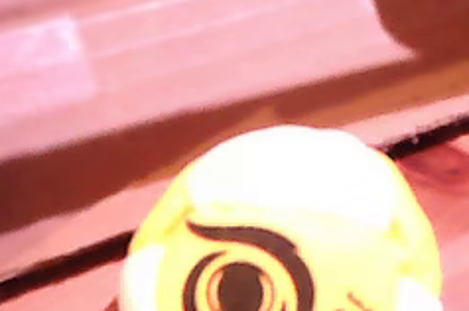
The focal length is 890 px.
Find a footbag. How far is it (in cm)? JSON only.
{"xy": [276, 276], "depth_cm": 14.1}
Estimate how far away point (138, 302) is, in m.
0.147
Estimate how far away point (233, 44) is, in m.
0.205
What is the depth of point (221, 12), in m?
0.204
